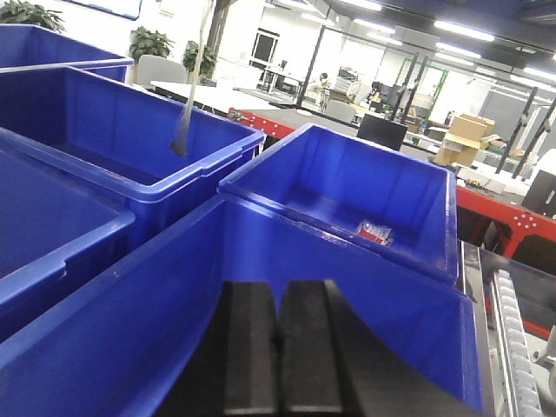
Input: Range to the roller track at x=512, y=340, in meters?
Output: The roller track at x=512, y=340 is at a depth of 0.752 meters.
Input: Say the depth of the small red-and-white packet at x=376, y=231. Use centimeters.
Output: The small red-and-white packet at x=376, y=231 sits 96.0 centimeters from the camera.
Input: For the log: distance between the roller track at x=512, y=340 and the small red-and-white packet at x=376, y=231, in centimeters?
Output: The 3D distance between the roller track at x=512, y=340 and the small red-and-white packet at x=376, y=231 comes to 32.7 centimeters.
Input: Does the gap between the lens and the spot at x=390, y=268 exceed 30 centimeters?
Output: Yes.
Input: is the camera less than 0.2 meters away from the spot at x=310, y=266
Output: No.
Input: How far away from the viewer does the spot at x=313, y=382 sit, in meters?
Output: From where the picture was taken, the spot at x=313, y=382 is about 0.078 meters away.
